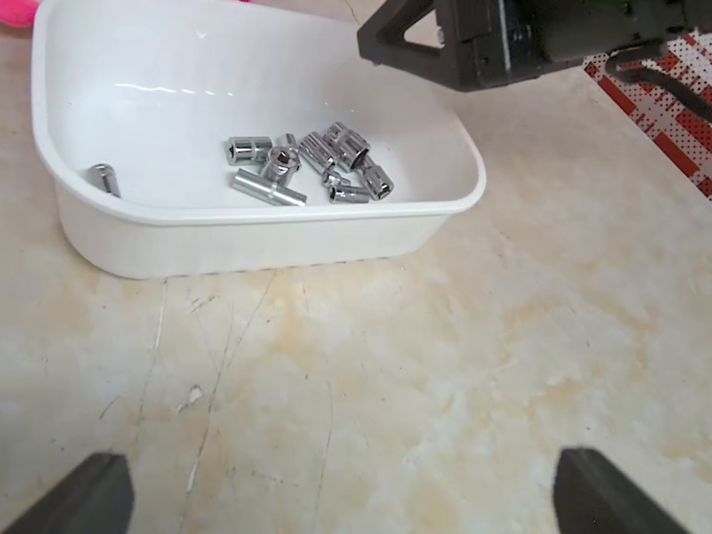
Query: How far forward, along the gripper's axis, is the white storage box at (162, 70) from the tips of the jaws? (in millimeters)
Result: 262 millimeters.
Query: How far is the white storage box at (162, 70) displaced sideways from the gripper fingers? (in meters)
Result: Probably 0.115 meters left.
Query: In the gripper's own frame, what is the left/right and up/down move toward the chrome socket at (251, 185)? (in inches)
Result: The gripper should go 2.1 inches left and 1.8 inches down.
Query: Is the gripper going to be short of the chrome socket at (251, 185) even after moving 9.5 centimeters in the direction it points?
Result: yes
